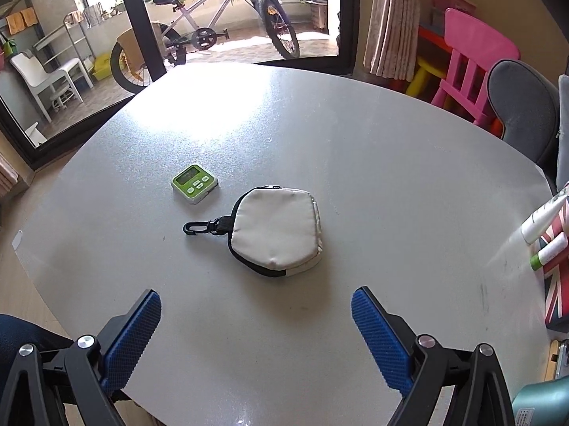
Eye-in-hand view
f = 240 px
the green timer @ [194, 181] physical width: 3.7 centimetres
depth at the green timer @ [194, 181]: 25.1 centimetres
